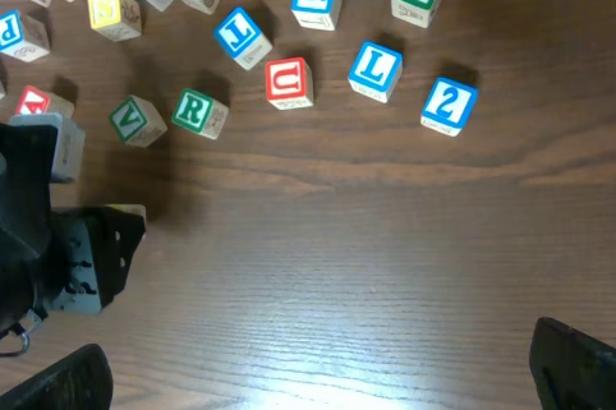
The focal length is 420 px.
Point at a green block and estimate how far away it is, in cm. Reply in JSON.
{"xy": [194, 107], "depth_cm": 32.9}
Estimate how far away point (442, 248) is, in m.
0.316
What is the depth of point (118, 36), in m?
0.369
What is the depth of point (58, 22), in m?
0.394
